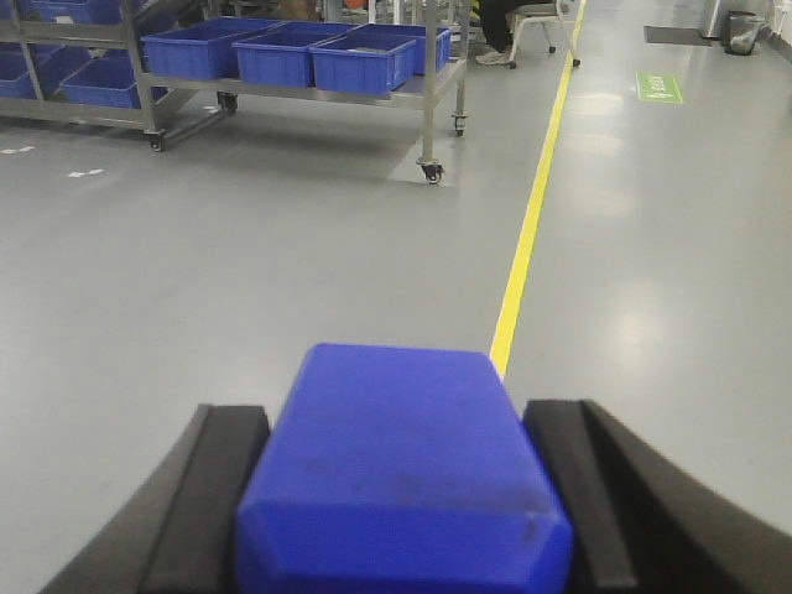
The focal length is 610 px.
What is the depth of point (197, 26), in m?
2.97
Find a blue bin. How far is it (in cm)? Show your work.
Position in the image: (369, 64)
Endpoints: (314, 61), (414, 66)
Size in pixels = sqrt((414 - 314)**2 + (66 - 61)**2) = 100 px
Physical size ~ 42.8 cm
Distance = focal length * physical size / size in pixels = 610 * 42.8 / 100 = 261.1 cm
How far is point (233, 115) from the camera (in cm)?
347.1
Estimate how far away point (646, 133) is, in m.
3.19
